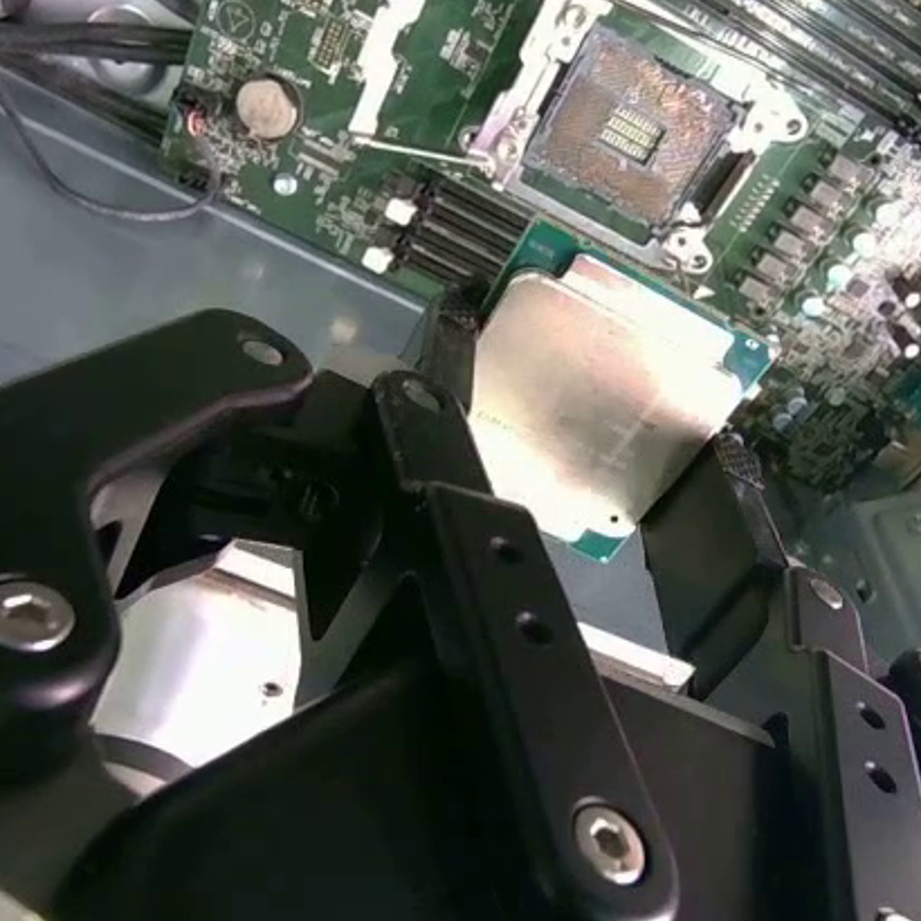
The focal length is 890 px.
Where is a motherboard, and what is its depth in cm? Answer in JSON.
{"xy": [841, 133], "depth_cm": 30.1}
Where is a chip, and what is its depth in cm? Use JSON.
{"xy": [632, 133], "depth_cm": 30.1}
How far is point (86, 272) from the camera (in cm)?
25.9
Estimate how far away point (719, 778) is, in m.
0.087
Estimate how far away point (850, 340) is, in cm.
34.7
